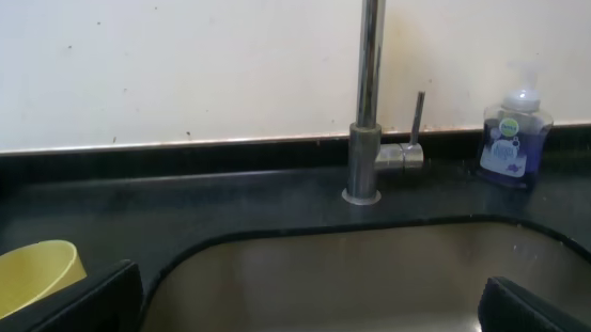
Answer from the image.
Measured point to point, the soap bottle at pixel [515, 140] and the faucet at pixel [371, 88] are 19.9 centimeters apart.
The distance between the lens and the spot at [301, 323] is 40.9 centimeters.
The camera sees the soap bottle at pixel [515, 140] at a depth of 40.7 centimeters.
